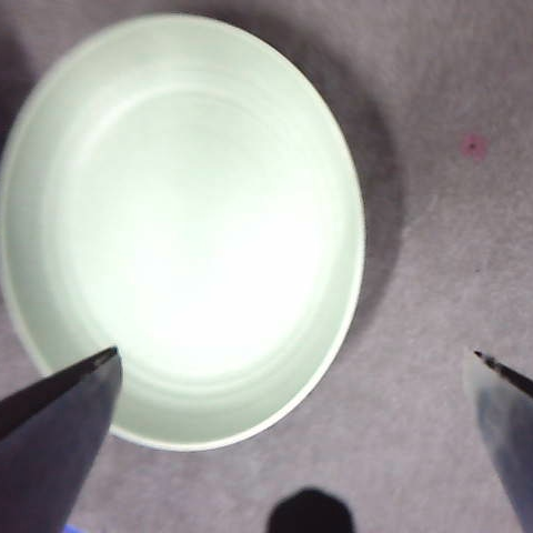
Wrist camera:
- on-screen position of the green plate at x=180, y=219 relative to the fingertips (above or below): above
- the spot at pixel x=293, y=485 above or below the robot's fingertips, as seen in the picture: below
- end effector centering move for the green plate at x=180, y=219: left by 0.063 metres / up by 0.001 metres
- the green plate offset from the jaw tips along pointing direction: 0.133 metres
